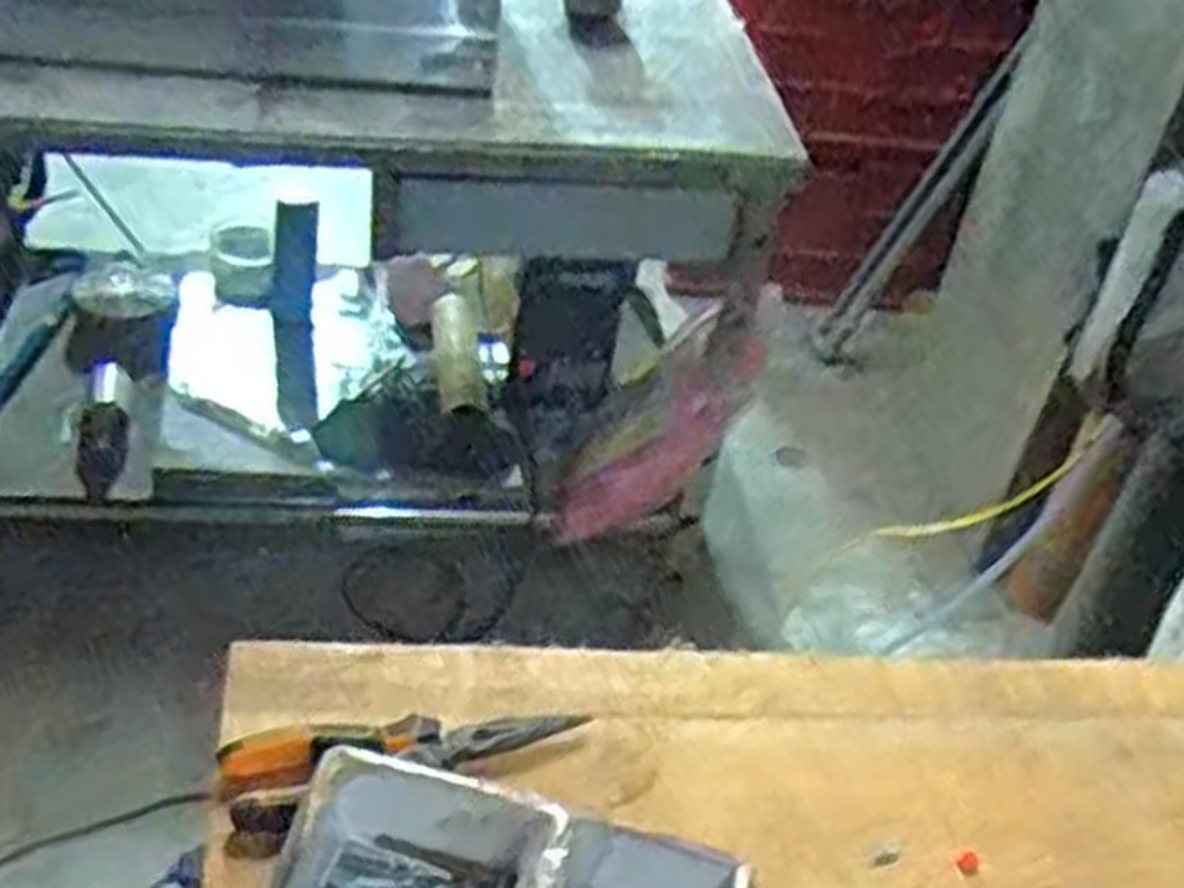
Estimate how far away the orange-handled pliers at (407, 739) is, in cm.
76.8
